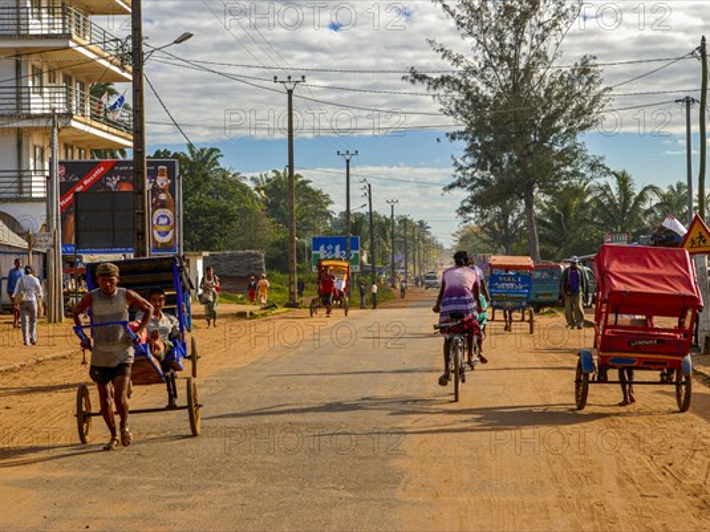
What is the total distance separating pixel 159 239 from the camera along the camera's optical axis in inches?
1764

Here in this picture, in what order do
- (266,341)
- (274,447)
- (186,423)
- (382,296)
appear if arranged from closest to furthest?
(274,447) < (186,423) < (266,341) < (382,296)

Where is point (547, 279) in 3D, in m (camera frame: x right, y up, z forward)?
(8.11, -0.56, 45.44)

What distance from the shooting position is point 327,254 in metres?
67.6

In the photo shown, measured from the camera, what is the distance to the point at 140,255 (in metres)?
23.8

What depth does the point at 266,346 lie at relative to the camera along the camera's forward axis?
953 inches

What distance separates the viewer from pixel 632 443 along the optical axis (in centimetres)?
1083

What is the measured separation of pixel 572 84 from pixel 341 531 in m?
52.2

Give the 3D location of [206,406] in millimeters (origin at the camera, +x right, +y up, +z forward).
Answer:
(-1902, -1800, 13788)

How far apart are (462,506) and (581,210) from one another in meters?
68.0

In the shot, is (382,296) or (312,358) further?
(382,296)

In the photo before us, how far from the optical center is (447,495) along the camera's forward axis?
27.4 ft

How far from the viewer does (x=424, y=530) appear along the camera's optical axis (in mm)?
7278

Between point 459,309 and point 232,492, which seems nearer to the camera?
point 232,492

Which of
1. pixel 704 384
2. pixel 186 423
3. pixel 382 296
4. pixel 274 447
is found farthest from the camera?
pixel 382 296

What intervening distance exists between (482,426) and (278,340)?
49.6 feet

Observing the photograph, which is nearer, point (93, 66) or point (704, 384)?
point (704, 384)

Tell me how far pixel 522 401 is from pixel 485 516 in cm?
640

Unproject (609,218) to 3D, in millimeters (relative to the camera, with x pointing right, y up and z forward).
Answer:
(17293, 3242, 73136)

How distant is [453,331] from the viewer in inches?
558

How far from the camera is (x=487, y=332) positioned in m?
28.2

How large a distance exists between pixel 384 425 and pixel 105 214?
3201cm

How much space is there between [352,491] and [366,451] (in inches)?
67.9
